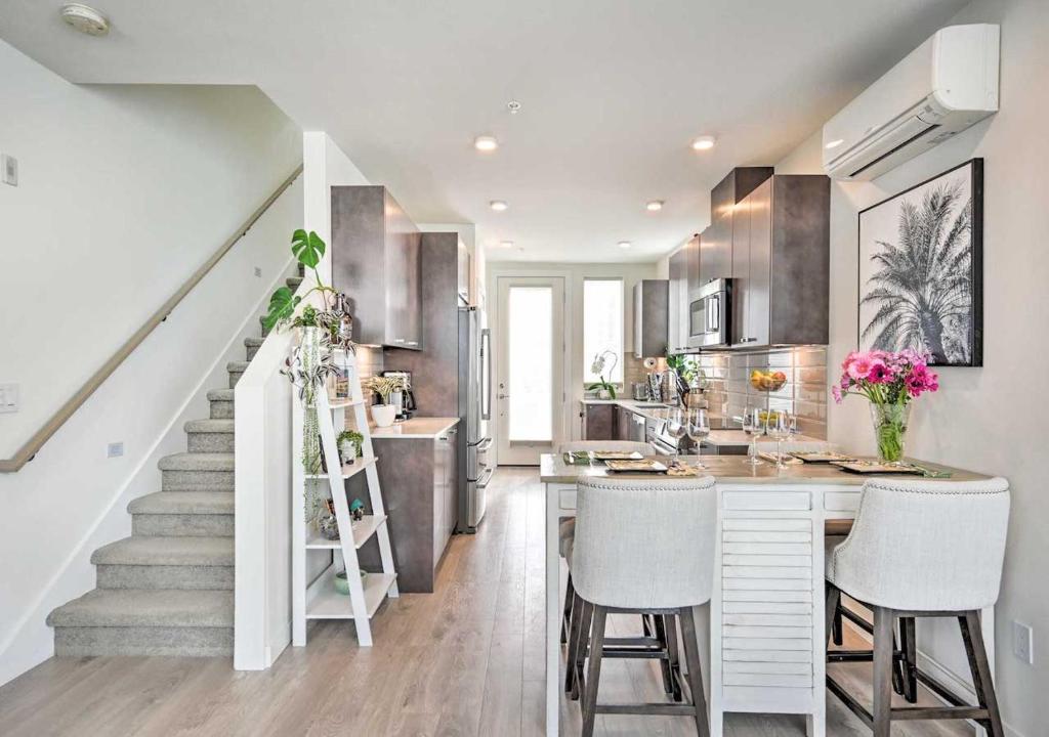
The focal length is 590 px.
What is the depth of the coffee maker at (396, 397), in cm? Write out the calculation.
Edge pixels: (394, 370), (407, 418)
True size ≈ 37.0 cm
Size in the image = √((407 − 394)² + (418 − 370)²) = 50 px
Distance = focal length × true size ÷ size in the image = 590 × 37.0 ÷ 50 = 436.6 cm
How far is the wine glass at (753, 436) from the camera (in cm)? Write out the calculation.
Edge pixels: (752, 407), (752, 460)
True size ≈ 21.9 cm
Size in the image = 460 − 407 = 53 px
Distance = focal length × true size ÷ size in the image = 590 × 21.9 ÷ 53 = 243.8 cm
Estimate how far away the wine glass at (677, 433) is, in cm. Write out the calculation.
Edge pixels: (670, 406), (678, 461)
True size ≈ 22.3 cm
Size in the image = √((678 − 670)² + (461 − 406)²) = 56 px
Distance = focal length × true size ÷ size in the image = 590 × 22.3 ÷ 56 = 234.9 cm
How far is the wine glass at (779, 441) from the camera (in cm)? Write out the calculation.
Edge pixels: (781, 410), (781, 465)
True size ≈ 21.9 cm
Size in the image = 465 − 410 = 55 px
Distance = focal length × true size ÷ size in the image = 590 × 21.9 ÷ 55 = 234.9 cm
